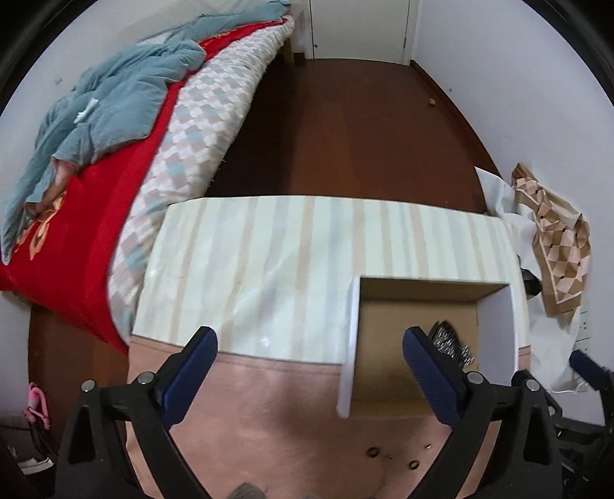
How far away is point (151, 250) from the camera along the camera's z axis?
0.964 ft

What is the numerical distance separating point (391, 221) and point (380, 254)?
52 mm

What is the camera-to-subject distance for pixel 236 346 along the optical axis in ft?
0.79

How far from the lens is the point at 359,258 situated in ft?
0.91

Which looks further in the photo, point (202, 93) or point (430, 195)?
point (430, 195)

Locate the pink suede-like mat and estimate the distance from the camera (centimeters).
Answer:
[252,402], 21.7 centimeters

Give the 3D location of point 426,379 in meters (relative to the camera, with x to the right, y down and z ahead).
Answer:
(0.049, 0.050, 0.080)

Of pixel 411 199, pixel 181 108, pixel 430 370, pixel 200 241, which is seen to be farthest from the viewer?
pixel 411 199

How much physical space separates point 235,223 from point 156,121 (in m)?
0.35

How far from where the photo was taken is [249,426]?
0.675 feet

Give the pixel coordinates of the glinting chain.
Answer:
(449, 341)

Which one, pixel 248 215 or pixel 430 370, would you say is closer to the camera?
pixel 430 370

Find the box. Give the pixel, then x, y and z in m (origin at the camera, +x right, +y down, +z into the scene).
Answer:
(351, 346), at (0.034, 0.068, 0.174)

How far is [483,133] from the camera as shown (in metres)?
0.84

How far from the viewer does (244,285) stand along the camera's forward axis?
0.27 meters

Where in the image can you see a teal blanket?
(107, 100)

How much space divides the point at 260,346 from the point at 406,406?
167 mm

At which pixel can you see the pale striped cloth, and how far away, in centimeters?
(275, 268), 27.4 centimeters

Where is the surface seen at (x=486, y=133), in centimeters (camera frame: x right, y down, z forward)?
(91.2, -65.0, 82.2)

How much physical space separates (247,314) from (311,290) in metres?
0.08

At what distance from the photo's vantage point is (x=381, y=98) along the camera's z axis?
3.778ft

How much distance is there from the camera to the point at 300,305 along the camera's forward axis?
25.7 centimetres
